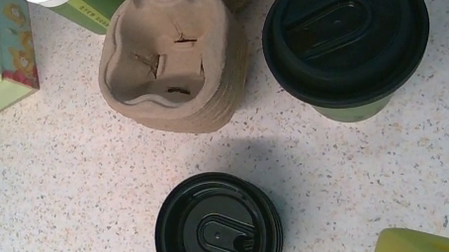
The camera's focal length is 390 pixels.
To slide the black lid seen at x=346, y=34 toward the centre of the photo, which side of it should I push, left or right?
Answer: right
If you reflected this image in a mirror held along its bottom edge, would the reflection show the black lid to the left or right of the brown pulp cup carrier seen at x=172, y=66?
Answer: right
First claim: the brown pulp cup carrier is closer to the camera than the black lid. Second claim: the black lid is closer to the camera than the brown pulp cup carrier. Which should be rejected, the second claim or the first claim?
Answer: the first claim
With view-space z negative in front of the camera, would the brown pulp cup carrier or the black lid have a z of greater magnitude? Answer the black lid or the brown pulp cup carrier.
Answer: the brown pulp cup carrier
